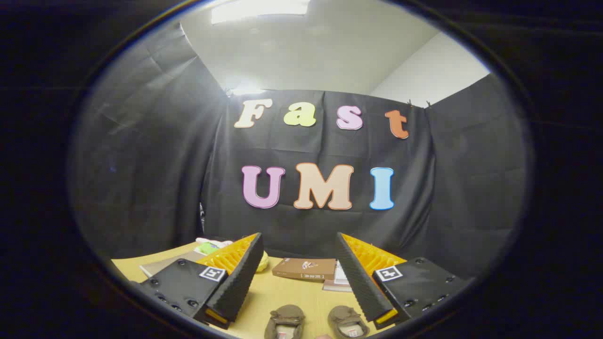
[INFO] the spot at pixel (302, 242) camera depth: 36 inches
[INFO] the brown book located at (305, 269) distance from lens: 22 inches
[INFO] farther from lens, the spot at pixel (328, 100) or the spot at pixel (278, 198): the spot at pixel (328, 100)
